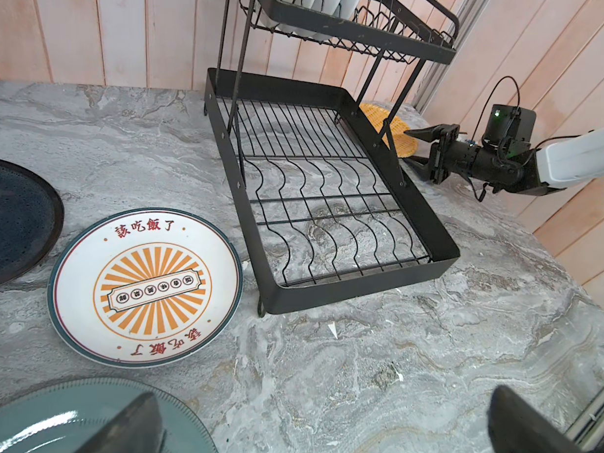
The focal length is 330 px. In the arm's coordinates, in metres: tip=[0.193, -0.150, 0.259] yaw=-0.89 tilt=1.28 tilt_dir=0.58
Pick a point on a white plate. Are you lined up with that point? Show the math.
White plate: at (161, 254)
Going straight down, the gripper lands: below the picture
Offset right in the picture ≈ -0.111 m
Offset up in the picture ≈ 0.215 m
Picture right, in the arm's axes = (cos(yaw), sin(yaw)) = (cos(-0.89), sin(-0.89)) = (0.629, -0.777)
Picture up, in the arm's axes = (-sin(yaw), cos(yaw)) = (0.777, 0.629)
Move = offset right * picture right + offset up * picture up = -0.111 * (0.629, -0.777) + 0.215 * (0.777, 0.629) = (0.097, 0.221) m
New position = tip + move = (0.193, -0.150) + (0.097, 0.221) = (0.290, 0.071) m
Length of the move = sqrt(0.097^2 + 0.221^2) = 0.241 m
Lined up (within 0.02 m)? 0.241 >= 0.02, so no
